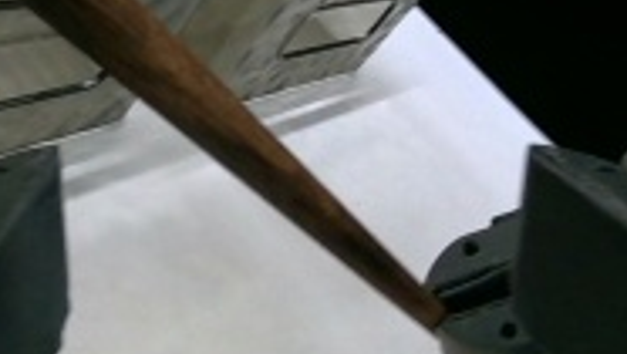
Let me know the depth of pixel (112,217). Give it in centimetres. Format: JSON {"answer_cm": 25.8}
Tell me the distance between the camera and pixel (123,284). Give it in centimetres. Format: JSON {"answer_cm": 24.2}
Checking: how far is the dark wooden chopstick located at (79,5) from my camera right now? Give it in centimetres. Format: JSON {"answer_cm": 5.4}
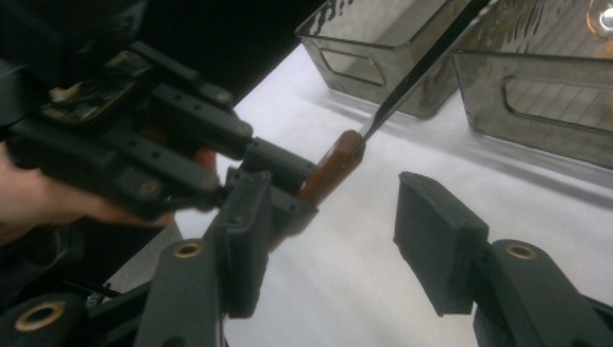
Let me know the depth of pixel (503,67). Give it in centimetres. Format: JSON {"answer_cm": 17.0}
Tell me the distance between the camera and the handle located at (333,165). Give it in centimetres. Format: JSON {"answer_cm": 12.8}
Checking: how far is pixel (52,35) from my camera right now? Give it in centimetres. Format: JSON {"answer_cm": 10.5}
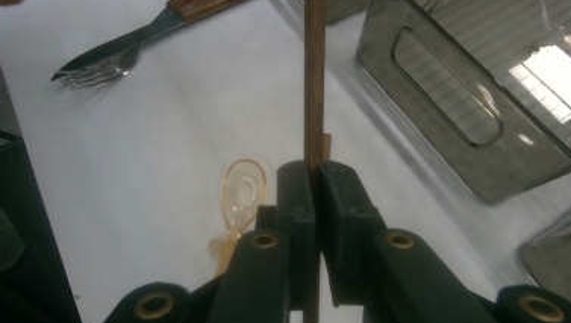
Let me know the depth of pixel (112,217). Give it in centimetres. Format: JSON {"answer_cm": 21.0}
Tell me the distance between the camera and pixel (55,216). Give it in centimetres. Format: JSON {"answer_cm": 20.9}
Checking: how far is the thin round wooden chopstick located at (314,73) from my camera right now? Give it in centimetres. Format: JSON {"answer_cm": 8.5}
